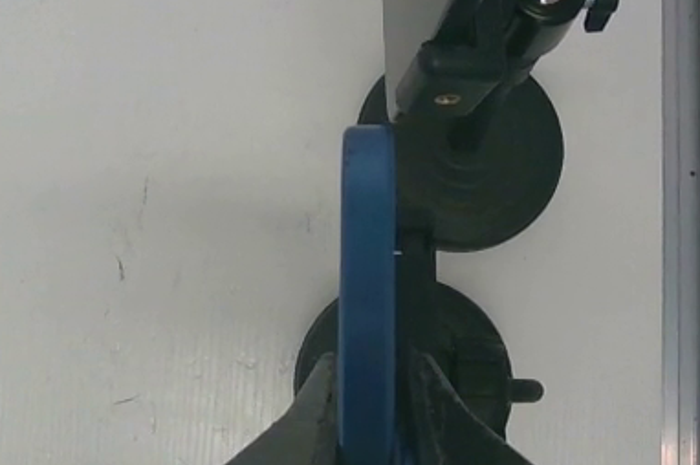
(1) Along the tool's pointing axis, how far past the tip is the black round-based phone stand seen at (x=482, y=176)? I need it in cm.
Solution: 20.4 centimeters
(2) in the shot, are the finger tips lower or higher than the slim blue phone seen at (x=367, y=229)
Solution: lower
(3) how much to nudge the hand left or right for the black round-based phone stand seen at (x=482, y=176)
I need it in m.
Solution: 0.053 meters right
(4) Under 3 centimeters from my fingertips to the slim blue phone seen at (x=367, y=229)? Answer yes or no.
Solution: no
